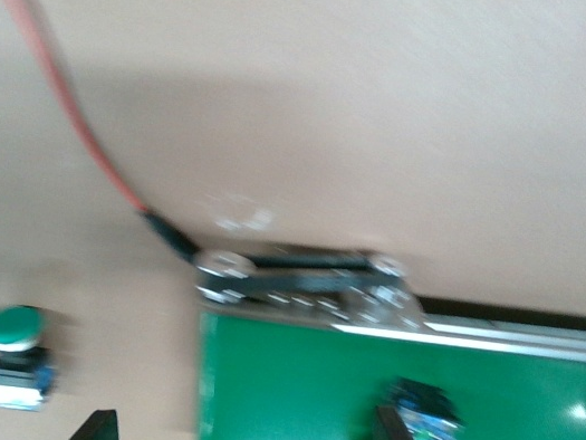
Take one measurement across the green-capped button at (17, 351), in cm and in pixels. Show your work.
True span: about 8.2 cm
Edge pixels: (17, 306), (19, 409)
Span in pixels = sqrt((19 - 17)^2 + (409 - 306)^2) = 103 px
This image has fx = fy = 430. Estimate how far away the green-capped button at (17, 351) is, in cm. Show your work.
Distance = focal length * true span / span in pixels = 430 * 8.2 / 103 = 34.2 cm
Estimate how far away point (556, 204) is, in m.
0.283
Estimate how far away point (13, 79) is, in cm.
26.2
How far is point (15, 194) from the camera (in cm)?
29.3
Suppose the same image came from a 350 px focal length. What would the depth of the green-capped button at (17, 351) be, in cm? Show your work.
Distance = focal length * true span / span in pixels = 350 * 8.2 / 103 = 27.9 cm
